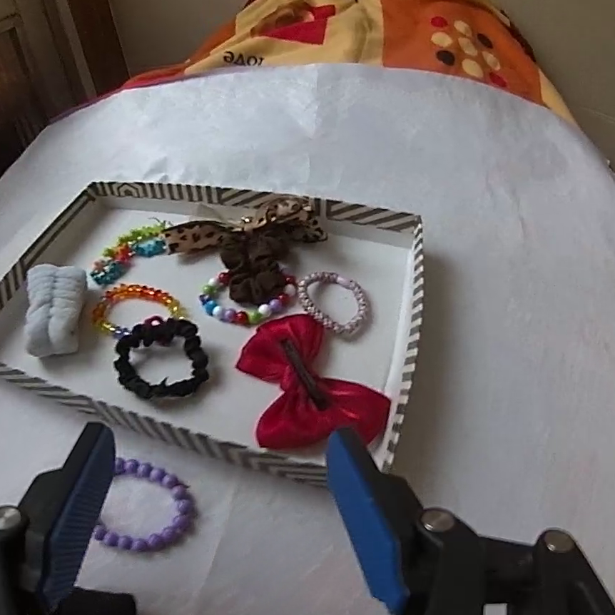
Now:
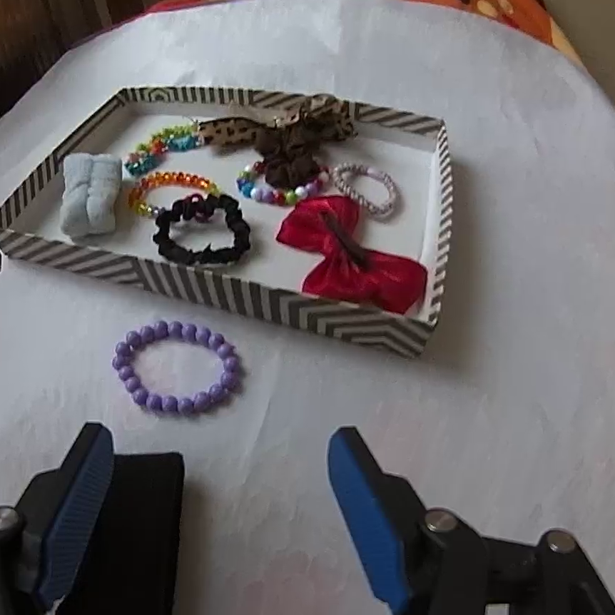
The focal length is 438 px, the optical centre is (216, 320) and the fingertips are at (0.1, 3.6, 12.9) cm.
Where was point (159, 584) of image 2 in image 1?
out of view
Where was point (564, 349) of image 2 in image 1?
[534, 471]
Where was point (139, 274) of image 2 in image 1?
[97, 410]
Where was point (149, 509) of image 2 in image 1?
out of view
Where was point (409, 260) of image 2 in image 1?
[371, 390]
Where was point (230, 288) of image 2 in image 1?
[182, 435]
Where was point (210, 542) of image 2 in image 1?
out of view
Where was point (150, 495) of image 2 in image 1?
out of view
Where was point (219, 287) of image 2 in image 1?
[172, 432]
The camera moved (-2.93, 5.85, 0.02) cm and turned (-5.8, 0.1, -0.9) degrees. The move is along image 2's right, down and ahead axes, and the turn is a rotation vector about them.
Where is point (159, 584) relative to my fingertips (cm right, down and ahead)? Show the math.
Same point in image 1: out of view, so can't triangulate
Depth by eye ≈ 16.7 cm
Right of the camera ≈ -2.5 cm
Down from the camera ≈ 11.7 cm
Offset = (right, down, depth) - fingertips = (-2.5, 11.7, 16.7) - (0.1, 3.6, 12.9) = (-2.6, 8.1, 3.8) cm
Would closing now pinch that exact spot? no
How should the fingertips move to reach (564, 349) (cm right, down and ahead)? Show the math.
Same point in image 1: (534, 471)
Lens distortion: too large to triangulate
Depth by eye ≈ 22.2 cm
Right of the camera ≈ 23.1 cm
Down from the camera ≈ 1.9 cm
Offset = (right, down, depth) - fingertips = (23.1, 1.9, 22.2) - (0.1, 3.6, 12.9) = (23.0, -1.7, 9.3) cm
Would closing now pinch that exact spot? no
